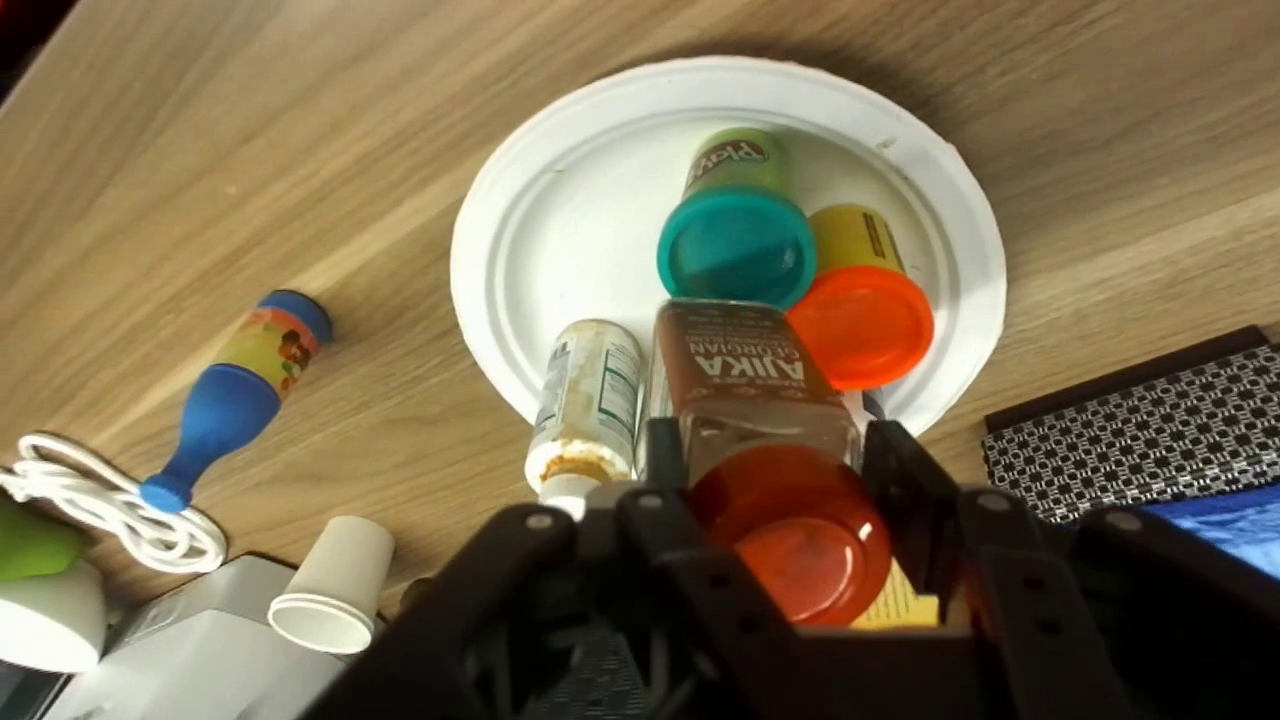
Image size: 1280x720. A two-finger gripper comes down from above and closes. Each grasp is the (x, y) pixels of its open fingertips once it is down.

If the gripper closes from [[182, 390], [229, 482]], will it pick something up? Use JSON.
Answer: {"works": true}

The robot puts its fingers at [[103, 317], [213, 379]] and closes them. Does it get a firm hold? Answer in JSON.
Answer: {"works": false, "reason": "misses"}

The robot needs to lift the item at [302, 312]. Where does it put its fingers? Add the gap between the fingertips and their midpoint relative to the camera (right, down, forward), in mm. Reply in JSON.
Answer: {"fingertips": [[157, 410], [254, 459]], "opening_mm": 39, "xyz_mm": [-173, 28, 291]}

